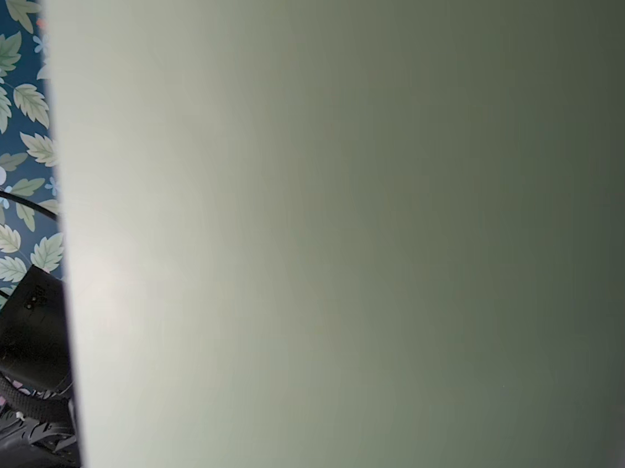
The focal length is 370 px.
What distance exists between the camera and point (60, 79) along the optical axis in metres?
0.058

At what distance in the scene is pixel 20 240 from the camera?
59.2 cm

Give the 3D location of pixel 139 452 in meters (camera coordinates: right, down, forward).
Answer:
(-0.033, 0.039, 0.064)

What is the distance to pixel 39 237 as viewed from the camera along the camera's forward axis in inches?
23.73

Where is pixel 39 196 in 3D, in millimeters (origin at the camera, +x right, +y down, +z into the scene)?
(-484, -64, 592)

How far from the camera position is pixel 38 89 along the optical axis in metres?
0.563

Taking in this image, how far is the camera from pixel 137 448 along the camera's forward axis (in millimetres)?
64

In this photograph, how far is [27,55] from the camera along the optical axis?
0.549m

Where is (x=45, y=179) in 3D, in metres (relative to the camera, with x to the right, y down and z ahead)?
(-0.470, -0.092, 0.590)

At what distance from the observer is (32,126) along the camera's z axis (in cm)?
56.9

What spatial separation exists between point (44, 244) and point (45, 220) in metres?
0.043

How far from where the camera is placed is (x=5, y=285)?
595 mm

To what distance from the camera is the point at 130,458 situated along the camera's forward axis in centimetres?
6.4

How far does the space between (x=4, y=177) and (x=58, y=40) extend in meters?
0.707
